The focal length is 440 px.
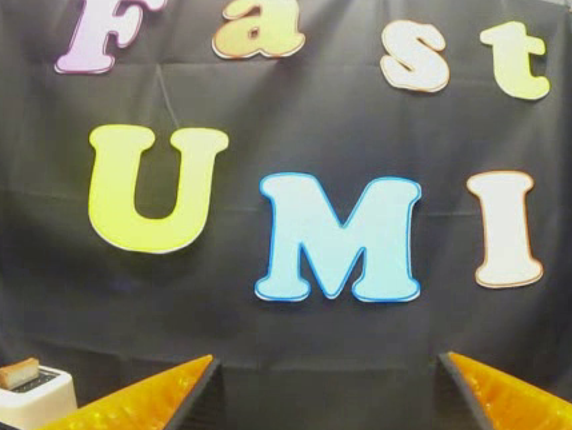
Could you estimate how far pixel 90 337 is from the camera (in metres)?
0.870

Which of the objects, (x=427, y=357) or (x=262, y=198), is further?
(x=262, y=198)

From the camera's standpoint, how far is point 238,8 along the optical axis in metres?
1.022

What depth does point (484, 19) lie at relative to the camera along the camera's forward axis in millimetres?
946

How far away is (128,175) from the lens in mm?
928

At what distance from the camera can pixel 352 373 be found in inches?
30.97

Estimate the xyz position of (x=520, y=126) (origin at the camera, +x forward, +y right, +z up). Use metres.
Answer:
(0.863, 0.526, 0.226)

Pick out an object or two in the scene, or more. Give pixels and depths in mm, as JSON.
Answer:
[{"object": "white toaster", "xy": [19, 395], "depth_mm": 525}]

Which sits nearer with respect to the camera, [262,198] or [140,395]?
[140,395]

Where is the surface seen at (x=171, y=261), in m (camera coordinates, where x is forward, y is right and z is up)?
(0.878, -0.238, -0.110)

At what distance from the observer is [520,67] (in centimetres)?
89.8

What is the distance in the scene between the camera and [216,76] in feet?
3.178

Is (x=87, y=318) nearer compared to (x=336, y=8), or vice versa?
(x=87, y=318)

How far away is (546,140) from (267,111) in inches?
25.05

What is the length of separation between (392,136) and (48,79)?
3.062ft

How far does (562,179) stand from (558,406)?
0.908 m

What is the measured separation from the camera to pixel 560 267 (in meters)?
0.773

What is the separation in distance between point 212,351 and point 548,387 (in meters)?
0.697
